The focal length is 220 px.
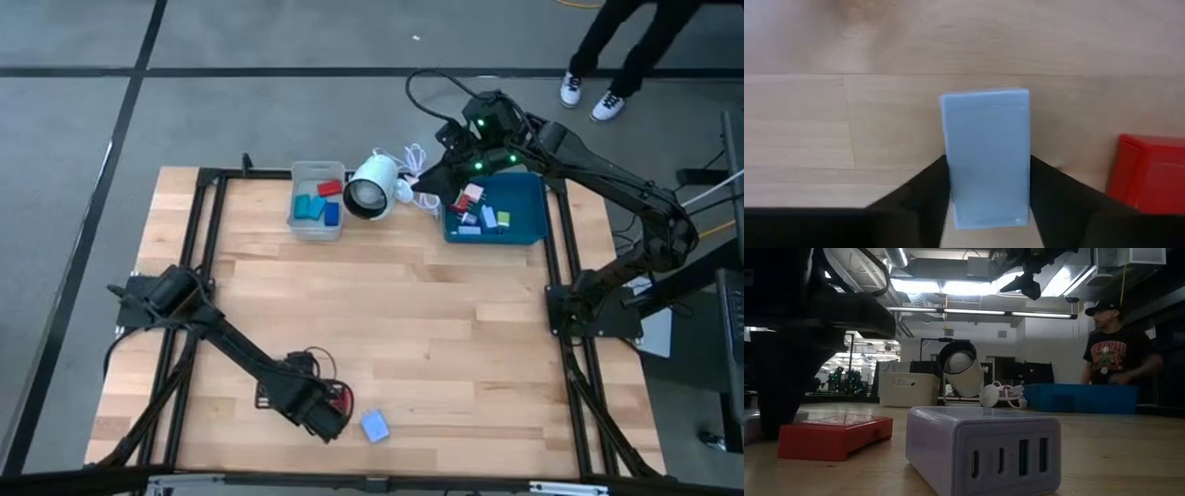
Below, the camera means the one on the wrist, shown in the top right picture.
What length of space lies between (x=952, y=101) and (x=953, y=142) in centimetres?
1.6

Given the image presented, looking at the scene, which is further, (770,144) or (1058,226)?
(770,144)

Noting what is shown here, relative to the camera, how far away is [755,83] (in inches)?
3.67

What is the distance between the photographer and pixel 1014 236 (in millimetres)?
107

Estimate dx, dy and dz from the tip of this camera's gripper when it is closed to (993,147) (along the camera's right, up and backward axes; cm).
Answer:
(0.1, 1.0, 2.0)

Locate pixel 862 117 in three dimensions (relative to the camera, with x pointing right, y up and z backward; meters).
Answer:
(-0.044, 0.004, -0.095)

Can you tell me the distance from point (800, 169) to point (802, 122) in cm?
2.4

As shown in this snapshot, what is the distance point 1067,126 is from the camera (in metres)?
0.09

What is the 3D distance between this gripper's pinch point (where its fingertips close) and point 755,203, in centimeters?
11.6

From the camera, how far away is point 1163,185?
9.5cm

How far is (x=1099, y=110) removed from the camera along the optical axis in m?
0.09

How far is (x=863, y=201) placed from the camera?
106mm

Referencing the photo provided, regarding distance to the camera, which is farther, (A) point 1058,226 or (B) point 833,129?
(B) point 833,129

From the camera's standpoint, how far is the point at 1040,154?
0.10 metres

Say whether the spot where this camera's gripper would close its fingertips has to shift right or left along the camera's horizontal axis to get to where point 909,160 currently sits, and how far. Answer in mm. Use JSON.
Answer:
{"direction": "left", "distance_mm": 36}

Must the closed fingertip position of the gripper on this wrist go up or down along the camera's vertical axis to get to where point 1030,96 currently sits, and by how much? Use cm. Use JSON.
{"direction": "up", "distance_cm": 3.1}

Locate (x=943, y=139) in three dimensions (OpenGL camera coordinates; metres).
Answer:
(-0.010, -0.006, -0.096)

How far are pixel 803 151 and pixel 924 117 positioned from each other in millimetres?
60

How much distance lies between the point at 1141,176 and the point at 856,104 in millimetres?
121

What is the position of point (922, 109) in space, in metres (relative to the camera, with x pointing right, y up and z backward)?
(-0.018, 0.007, -0.093)

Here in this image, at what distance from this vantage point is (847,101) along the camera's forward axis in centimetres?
9.3

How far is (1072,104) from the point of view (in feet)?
0.29

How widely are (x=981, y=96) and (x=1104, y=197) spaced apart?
5.1 centimetres
